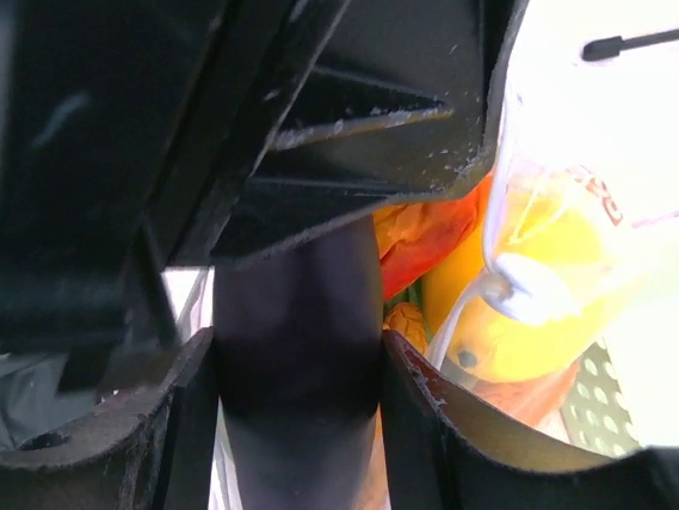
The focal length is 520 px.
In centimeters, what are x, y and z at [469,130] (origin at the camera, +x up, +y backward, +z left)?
(2.4, -10.0, -2.5)

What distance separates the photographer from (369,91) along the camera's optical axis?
0.247ft

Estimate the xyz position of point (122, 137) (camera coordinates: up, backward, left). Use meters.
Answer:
(0.009, -0.039, 0.017)

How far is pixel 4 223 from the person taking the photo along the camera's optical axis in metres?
0.038

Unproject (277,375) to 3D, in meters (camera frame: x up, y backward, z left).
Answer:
(-0.028, -0.119, 0.015)

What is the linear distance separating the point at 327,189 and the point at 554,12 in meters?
0.333

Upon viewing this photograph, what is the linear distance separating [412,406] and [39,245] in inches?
2.91

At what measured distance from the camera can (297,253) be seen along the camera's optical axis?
11.3cm

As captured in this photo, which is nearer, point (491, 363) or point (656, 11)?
point (491, 363)

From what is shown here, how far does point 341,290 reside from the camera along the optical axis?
0.387 feet

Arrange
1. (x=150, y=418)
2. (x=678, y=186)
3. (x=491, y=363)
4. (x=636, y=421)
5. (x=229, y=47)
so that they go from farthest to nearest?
1. (x=678, y=186)
2. (x=636, y=421)
3. (x=491, y=363)
4. (x=150, y=418)
5. (x=229, y=47)

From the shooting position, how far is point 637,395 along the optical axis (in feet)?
1.066

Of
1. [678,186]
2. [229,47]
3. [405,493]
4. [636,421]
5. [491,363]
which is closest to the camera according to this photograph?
[229,47]

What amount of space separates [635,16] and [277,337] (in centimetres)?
37.1

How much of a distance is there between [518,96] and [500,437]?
311mm

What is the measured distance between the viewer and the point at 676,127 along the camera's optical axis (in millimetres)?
352

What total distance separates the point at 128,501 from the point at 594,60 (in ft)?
1.256

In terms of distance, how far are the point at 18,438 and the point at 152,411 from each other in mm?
250

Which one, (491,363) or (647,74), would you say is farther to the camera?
(647,74)

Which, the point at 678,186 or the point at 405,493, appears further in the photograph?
the point at 678,186

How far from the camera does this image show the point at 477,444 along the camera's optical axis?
6.7 cm

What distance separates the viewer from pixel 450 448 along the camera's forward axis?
0.240 ft

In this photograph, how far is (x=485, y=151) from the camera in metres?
0.109
